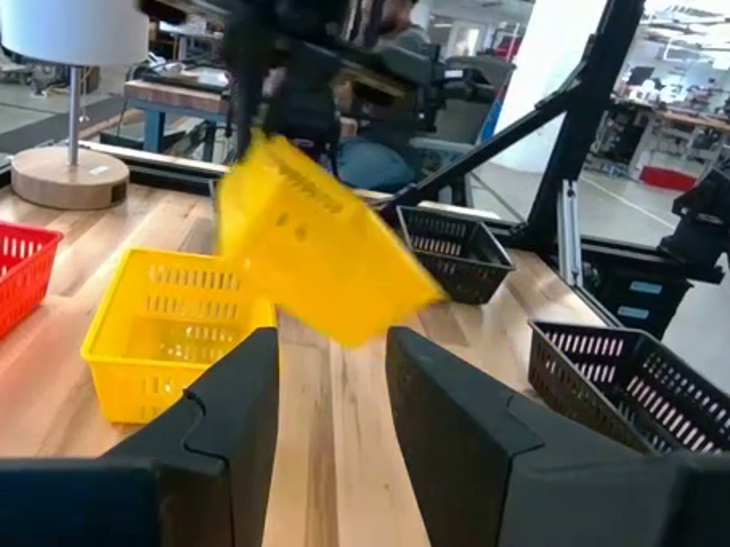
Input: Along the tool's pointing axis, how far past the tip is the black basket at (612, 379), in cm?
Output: about 29.1 cm
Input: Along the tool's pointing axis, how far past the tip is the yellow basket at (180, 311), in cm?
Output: about 28.3 cm
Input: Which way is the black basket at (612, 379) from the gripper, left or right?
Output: right
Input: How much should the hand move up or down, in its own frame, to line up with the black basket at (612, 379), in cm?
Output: down by 19.1 cm
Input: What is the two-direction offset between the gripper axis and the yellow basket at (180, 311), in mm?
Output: left by 101 mm / down by 124 mm
